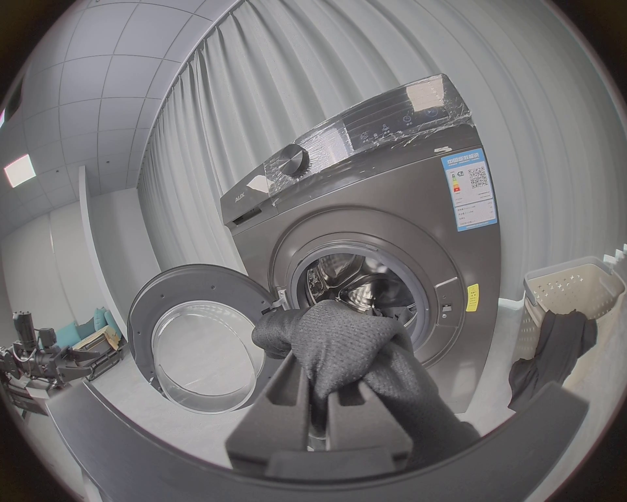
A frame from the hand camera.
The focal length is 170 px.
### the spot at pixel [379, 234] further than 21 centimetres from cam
Yes.

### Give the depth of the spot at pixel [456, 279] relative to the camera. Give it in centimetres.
Around 23.4 centimetres.

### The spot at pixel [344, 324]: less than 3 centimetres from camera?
No.

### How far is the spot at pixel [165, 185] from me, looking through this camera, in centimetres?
Maybe 174.7 centimetres.

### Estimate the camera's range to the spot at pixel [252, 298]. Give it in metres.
About 0.412 metres.

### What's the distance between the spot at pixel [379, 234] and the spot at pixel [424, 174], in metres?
Best guess: 0.121 metres.

